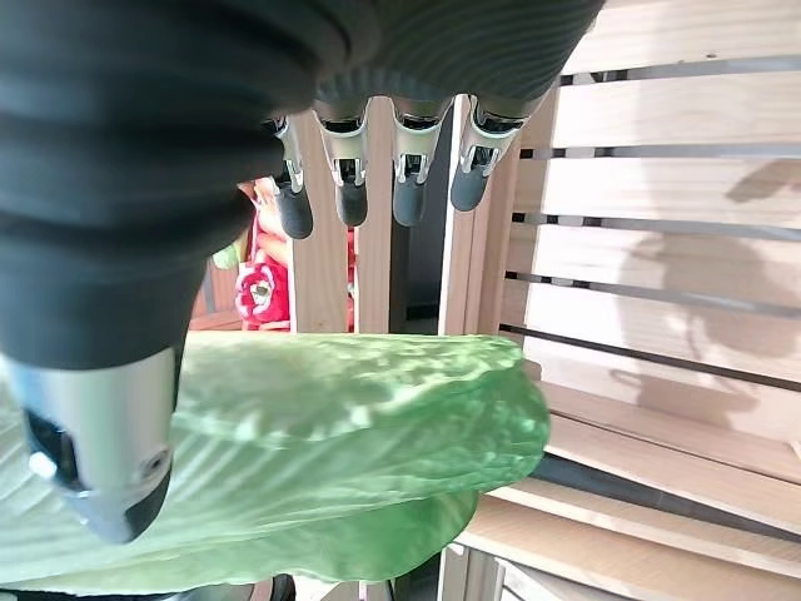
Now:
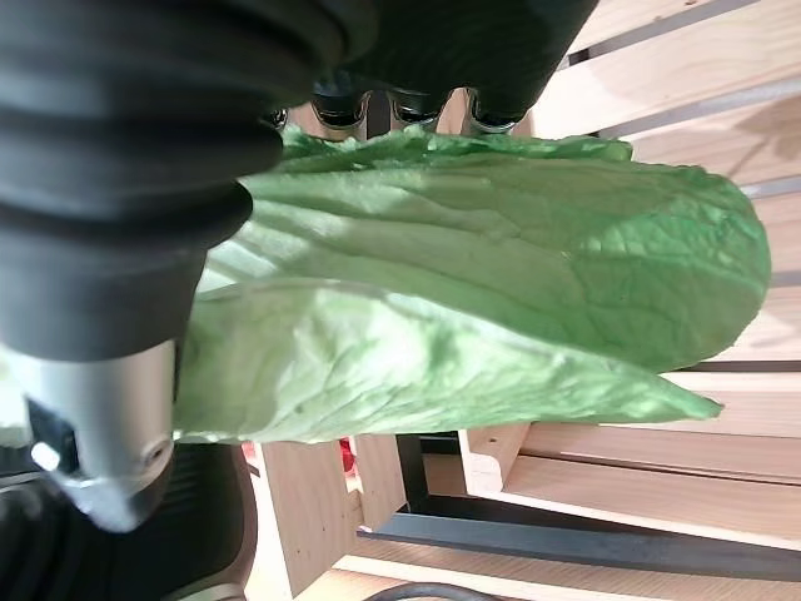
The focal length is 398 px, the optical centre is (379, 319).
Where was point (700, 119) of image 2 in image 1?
[684, 161]
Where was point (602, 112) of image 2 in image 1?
[610, 133]
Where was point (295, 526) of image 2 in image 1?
hidden
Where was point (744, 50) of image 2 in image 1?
[737, 111]
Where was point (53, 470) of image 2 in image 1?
on the gripper
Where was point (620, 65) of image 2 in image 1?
[635, 95]
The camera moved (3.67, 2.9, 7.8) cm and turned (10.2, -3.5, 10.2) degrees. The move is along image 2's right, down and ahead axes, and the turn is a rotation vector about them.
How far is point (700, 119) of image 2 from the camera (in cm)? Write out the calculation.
Match in image 1: (684, 161)
Lens distortion: small
With the camera's turn undone = (684, 161) rotated by (-10.2, 3.5, -10.2) degrees = (676, 181)
Parallax in y = 181 − 119 = 62 px
Pixels from centre = 181 − 319 = -138 px
Depth = (focal length × move down − pixels from centre × move ahead) ÷ parallax = (398 × 2.9 − (-138) × 7.8) ÷ 62 = (1154.2 − (-1076.4)) ÷ 62 = 2230.6 ÷ 62 = 36.0 cm
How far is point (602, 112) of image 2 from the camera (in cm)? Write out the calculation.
Match in image 1: (610, 133)
Lens distortion: small
With the camera's turn undone = (610, 133) rotated by (-10.2, 3.5, -10.2) degrees = (596, 171)
Parallax in y = 171 − 112 = 59 px
Pixels from centre = 171 − 319 = -148 px
Depth = (focal length × move down − pixels from centre × move ahead) ÷ parallax = (398 × 2.9 − (-148) × 7.8) ÷ 59 = (1154.2 − (-1154.4)) ÷ 59 = 2308.6 ÷ 59 = 39.1 cm
